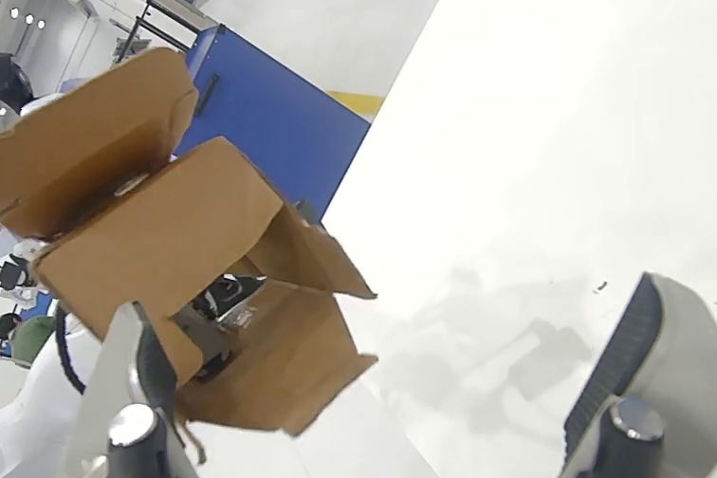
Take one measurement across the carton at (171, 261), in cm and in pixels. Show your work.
True size ≈ 8.5 cm
Opposite edges: (91, 329), (267, 181)
Size in the image = √((267 - 91)² + (329 - 181)²) = 230 px
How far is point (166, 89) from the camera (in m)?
0.16
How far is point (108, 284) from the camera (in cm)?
15.8
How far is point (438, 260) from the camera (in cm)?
49.5
